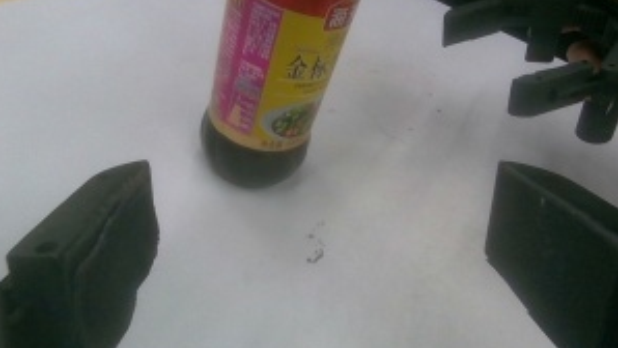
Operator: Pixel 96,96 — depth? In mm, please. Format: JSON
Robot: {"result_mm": 284}
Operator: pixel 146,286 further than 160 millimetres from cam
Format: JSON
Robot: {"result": true}
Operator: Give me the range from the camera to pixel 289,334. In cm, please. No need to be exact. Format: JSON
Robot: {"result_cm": 21}
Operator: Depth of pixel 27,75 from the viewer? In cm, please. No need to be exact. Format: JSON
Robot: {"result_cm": 28}
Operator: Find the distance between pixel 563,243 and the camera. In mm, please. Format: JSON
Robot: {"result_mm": 78}
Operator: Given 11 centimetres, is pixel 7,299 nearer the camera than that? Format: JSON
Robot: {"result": true}
